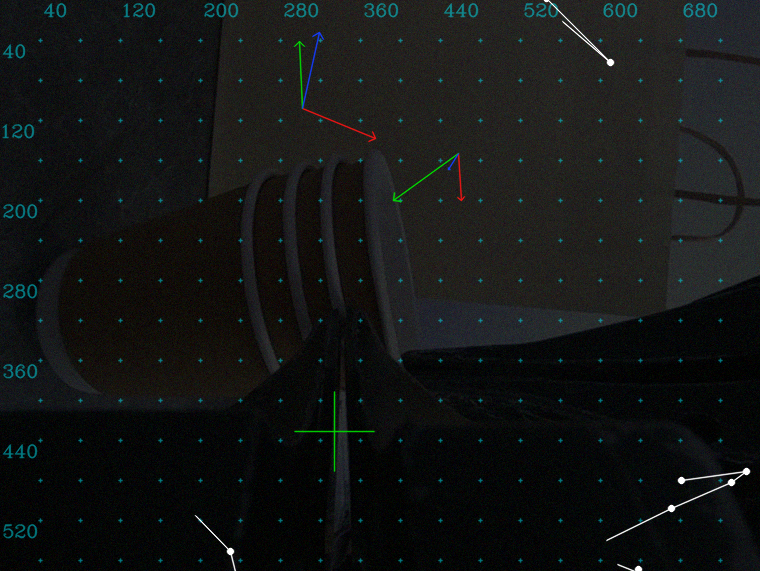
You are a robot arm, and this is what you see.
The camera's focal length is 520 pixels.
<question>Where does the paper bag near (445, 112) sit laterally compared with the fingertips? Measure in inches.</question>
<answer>right: 2.3 inches</answer>
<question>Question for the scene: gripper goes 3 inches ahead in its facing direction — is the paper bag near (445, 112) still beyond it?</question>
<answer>yep</answer>
